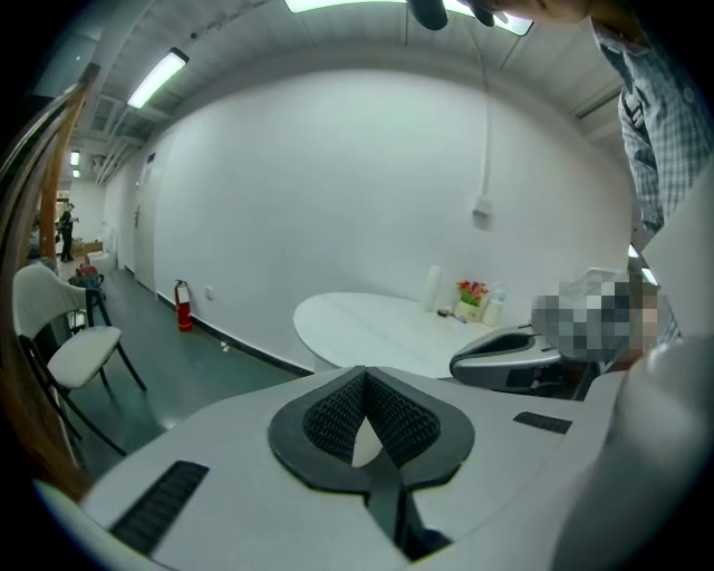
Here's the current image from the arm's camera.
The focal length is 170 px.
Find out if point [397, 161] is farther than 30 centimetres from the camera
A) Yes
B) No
A)
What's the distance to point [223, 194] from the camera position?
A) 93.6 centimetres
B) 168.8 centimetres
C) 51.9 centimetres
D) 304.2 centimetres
A)
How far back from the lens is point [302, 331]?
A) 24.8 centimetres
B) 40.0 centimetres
B)
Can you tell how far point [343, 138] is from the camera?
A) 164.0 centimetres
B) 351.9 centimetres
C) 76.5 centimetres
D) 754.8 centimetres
C)
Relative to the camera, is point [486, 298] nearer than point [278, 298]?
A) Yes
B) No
A)
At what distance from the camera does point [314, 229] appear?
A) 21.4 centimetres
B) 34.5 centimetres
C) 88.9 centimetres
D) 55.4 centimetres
C)
